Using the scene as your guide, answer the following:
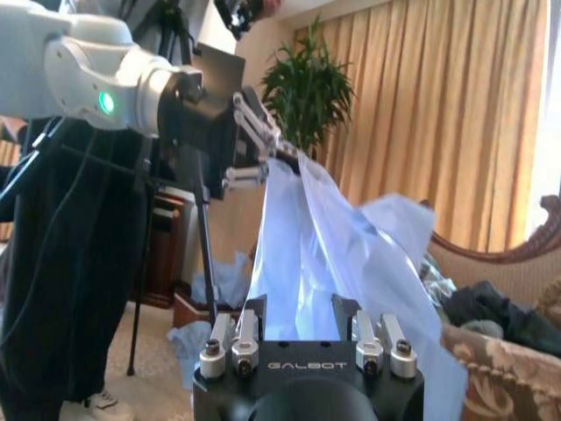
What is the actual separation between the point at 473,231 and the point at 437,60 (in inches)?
42.34

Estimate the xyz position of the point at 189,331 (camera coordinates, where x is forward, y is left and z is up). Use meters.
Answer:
(1.453, 0.477, -0.441)

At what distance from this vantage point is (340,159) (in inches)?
111.44

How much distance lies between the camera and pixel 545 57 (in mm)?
1913

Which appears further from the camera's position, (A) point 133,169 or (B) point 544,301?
(B) point 544,301

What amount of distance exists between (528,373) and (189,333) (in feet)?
4.329

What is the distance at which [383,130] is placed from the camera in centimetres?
259.8

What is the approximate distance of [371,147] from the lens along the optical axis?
266.1cm

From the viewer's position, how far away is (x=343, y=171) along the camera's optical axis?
2.804 meters

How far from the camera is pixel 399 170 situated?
8.195ft

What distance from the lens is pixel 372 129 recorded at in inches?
104.87

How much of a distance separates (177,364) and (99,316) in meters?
0.657

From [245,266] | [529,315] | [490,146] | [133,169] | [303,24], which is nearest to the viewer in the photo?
[133,169]

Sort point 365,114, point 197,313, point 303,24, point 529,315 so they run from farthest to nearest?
1. point 303,24
2. point 365,114
3. point 197,313
4. point 529,315

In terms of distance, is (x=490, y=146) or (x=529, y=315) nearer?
(x=529, y=315)

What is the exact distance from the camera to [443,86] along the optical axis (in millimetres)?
2293

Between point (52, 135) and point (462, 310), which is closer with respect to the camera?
point (52, 135)

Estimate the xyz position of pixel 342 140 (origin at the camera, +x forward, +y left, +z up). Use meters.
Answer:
(2.838, -0.587, 0.560)

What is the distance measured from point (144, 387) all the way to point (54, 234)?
0.663 m

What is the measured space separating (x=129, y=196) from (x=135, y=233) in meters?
0.085

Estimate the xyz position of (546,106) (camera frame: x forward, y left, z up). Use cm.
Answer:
(189.9, -176.3, 54.9)

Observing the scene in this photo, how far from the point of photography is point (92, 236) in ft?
2.626

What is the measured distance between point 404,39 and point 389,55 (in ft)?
0.491
